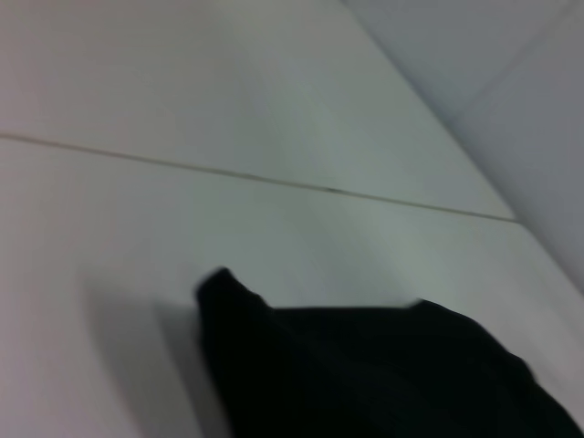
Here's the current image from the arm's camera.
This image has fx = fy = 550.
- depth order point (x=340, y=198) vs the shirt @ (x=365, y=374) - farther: point (x=340, y=198)
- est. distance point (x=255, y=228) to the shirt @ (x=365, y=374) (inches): 5
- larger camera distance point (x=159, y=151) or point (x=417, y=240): point (x=417, y=240)
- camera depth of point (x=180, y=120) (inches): 17
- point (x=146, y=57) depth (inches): 18
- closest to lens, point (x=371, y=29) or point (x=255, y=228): point (x=255, y=228)
